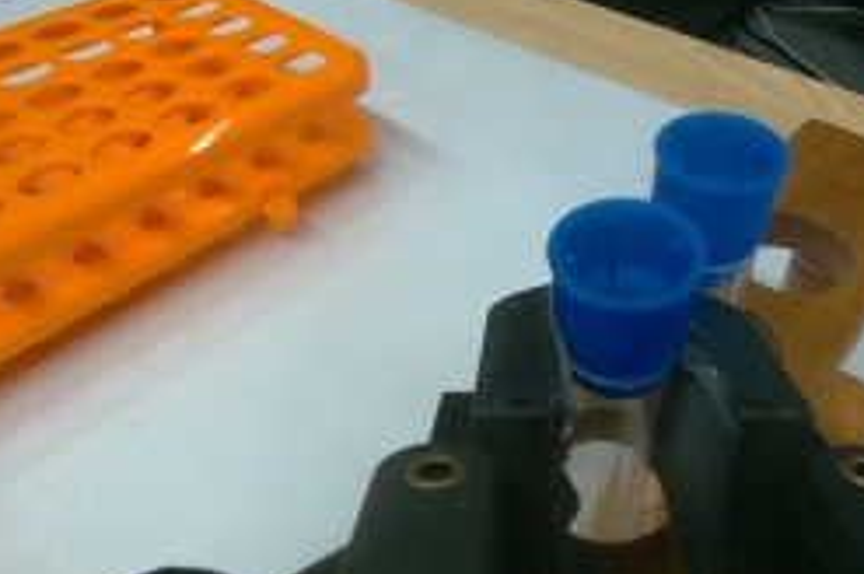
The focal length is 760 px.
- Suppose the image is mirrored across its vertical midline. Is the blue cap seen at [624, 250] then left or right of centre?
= left
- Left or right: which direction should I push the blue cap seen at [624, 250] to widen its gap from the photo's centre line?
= right
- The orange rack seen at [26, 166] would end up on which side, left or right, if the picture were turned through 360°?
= left
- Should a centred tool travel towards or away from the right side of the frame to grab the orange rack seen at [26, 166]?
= away from
